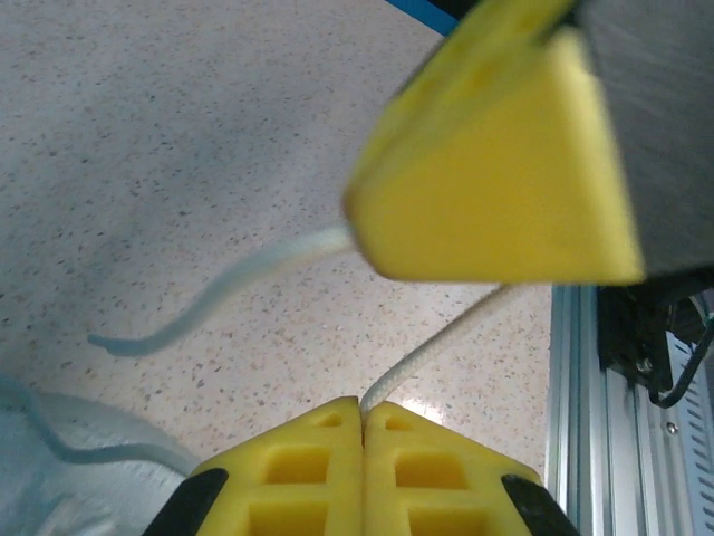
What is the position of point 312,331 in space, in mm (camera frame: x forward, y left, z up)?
(275, 28, -40)

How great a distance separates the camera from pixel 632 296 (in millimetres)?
393

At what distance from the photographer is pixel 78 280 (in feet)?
0.775

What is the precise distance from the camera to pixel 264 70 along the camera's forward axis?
0.374 metres

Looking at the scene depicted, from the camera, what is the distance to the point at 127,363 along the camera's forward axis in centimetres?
22.6

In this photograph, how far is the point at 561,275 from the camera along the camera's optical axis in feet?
0.198

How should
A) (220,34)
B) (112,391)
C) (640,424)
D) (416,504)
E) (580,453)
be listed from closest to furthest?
(416,504), (112,391), (580,453), (640,424), (220,34)

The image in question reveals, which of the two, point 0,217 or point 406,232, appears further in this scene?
point 0,217

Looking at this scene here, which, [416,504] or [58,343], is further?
[58,343]

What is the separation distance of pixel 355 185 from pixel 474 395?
0.261m

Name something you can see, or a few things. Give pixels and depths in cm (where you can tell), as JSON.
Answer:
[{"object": "thin white lace", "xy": [430, 352]}, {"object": "speckled table", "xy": [167, 135], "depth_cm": 30.4}]

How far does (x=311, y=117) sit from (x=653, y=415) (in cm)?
37.5

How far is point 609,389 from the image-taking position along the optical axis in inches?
13.75

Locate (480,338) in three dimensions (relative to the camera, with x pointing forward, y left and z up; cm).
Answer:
(32.3, -9.2, -5.3)

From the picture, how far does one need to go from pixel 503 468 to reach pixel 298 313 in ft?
0.725

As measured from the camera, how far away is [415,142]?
0.063 meters

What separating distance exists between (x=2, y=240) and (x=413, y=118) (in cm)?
25.5

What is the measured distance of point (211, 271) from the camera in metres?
0.268
